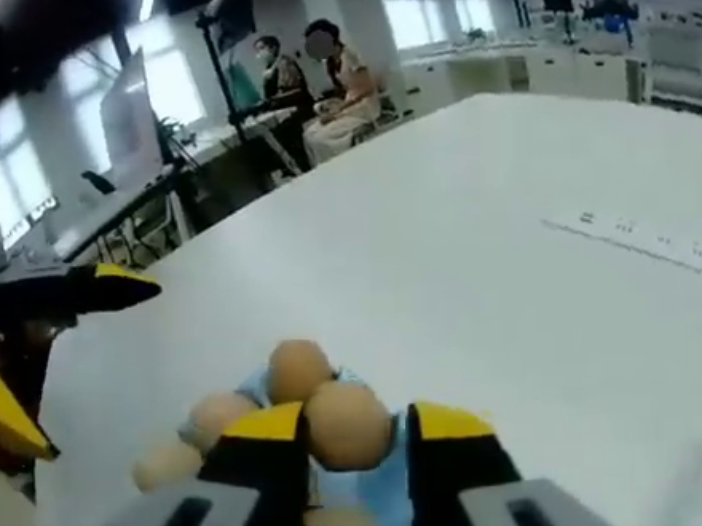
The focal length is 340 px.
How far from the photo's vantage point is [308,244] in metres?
0.378

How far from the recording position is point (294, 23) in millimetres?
3734

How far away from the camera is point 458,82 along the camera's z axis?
2579 mm

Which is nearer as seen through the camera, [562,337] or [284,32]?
[562,337]

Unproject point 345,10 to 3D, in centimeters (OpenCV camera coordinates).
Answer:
(-8.3, -293.4, 309.2)

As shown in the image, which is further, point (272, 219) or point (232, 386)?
point (272, 219)

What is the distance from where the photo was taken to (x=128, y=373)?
0.273 meters

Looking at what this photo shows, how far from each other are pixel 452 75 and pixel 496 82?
62.8 centimetres

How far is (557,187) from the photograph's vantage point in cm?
32.3

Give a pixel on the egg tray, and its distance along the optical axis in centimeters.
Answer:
[370,501], 11.4 centimeters

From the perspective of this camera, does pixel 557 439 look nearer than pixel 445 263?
Yes

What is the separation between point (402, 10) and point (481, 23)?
65.78 inches

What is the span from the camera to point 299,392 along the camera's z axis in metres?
0.166

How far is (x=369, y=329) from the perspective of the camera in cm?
24.4

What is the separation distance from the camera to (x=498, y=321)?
21.0 cm

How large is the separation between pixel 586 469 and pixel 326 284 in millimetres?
252

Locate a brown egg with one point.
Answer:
[348, 426]

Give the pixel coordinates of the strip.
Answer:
(666, 249)

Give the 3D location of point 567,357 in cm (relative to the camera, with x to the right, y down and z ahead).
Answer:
(13.0, 5.9, 16.6)

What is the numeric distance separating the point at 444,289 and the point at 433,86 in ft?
10.045
